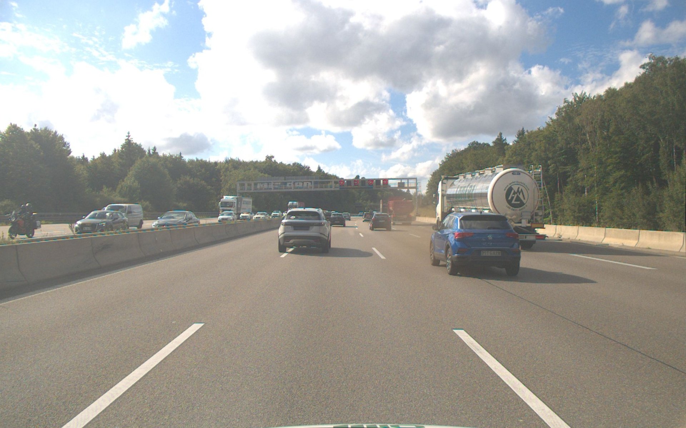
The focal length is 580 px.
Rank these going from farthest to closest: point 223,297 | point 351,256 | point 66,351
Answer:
point 351,256 > point 223,297 > point 66,351

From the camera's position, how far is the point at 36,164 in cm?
6672

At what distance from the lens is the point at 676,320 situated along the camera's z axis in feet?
27.6

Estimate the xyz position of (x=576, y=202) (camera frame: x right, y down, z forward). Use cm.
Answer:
(3026, -105, 7652)

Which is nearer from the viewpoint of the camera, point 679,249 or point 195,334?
point 195,334

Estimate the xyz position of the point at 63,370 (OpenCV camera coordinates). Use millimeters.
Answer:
(-2694, 1448, 5458)

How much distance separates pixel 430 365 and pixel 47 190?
7434cm

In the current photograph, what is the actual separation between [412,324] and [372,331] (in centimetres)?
85

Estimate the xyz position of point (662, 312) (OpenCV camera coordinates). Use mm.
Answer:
(4992, 1543, 9158)

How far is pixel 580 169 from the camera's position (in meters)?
79.3

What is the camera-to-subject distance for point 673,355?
248 inches

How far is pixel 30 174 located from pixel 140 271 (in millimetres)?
61344

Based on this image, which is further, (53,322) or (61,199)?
(61,199)

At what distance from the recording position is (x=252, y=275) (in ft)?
45.6

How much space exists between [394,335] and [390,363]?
1389mm

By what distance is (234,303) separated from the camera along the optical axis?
31.7 ft

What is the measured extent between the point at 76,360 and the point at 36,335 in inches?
61.8

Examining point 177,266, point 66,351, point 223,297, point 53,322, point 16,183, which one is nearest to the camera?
point 66,351

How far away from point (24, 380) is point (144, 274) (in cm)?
892

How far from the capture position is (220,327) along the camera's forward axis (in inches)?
301

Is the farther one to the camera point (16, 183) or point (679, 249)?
point (16, 183)

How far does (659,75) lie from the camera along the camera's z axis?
186 feet

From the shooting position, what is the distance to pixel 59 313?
28.0 ft
